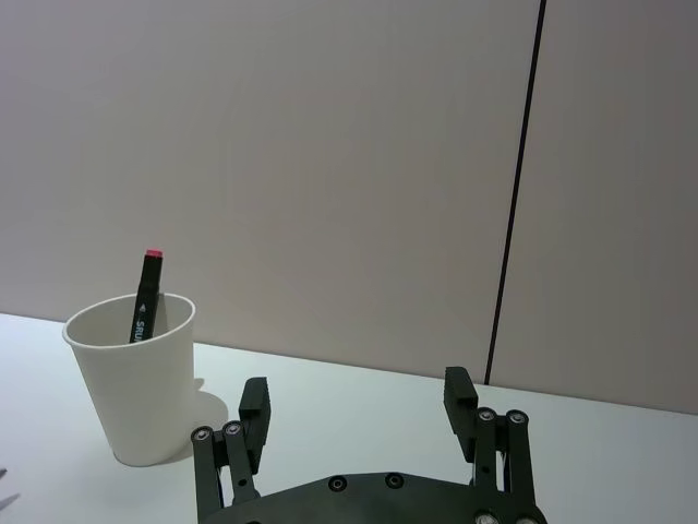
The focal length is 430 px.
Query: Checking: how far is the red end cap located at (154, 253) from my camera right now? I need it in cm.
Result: about 34.3 centimeters
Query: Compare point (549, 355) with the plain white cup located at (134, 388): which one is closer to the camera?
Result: the plain white cup located at (134, 388)
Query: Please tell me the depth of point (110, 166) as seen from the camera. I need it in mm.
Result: about 443 millimeters
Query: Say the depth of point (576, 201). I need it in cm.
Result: about 34.9 centimeters
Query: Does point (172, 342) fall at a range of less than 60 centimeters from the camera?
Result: yep
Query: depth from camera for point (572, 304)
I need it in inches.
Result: about 15.0 inches
